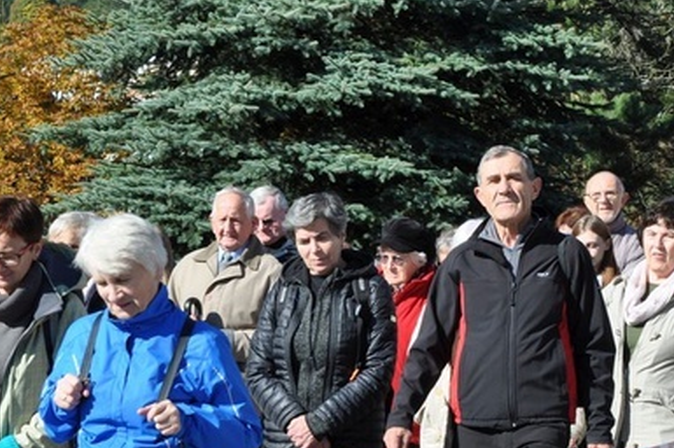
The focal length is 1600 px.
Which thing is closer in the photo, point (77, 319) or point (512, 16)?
point (77, 319)

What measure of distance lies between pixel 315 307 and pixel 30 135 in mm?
11004

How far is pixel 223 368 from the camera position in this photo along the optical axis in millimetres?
4743

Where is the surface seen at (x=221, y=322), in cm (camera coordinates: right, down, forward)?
(-57, 49, 791)

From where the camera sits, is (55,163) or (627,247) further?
(55,163)

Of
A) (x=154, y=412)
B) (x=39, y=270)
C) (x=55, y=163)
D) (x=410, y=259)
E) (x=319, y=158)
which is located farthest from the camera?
(x=55, y=163)

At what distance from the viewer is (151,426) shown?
465 cm

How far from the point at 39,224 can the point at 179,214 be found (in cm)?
980

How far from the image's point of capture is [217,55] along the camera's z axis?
15.7 m

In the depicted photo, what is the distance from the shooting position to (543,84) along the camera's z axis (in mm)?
15386

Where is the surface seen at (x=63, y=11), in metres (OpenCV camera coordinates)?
(-7.49, -5.83, 44.50)

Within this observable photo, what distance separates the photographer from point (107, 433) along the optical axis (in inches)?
185

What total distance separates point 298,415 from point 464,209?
334 inches

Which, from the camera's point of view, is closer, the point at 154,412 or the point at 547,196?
the point at 154,412

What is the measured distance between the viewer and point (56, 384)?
4.75 metres

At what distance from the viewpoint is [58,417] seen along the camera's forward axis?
4766 mm

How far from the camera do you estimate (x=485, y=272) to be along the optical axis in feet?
20.3

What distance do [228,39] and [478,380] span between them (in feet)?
31.5

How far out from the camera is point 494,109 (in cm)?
1594

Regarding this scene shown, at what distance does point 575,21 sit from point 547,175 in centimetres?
168

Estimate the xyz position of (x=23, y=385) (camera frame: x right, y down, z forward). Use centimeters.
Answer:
(-105, 54, 538)

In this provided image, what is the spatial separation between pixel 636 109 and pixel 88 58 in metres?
7.98

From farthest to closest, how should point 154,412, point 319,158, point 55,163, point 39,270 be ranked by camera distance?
point 55,163
point 319,158
point 39,270
point 154,412
